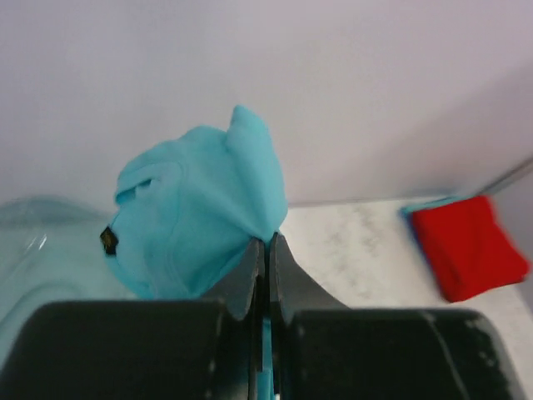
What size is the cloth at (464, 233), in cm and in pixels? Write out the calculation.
Real size ~ 19.6 cm
Edges: (451, 203), (489, 289)
Size in pixels = sqrt((489 - 451)**2 + (289 - 203)**2) = 94 px
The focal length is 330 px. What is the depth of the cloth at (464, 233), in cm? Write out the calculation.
Distance = focal length * real size / size in pixels = 330 * 19.6 / 94 = 68.8 cm
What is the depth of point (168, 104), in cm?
39.3
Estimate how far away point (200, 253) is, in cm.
15.6
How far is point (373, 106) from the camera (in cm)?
48.7
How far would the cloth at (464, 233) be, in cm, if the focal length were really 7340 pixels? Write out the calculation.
Distance = focal length * real size / size in pixels = 7340 * 19.6 / 94 = 1530.5 cm
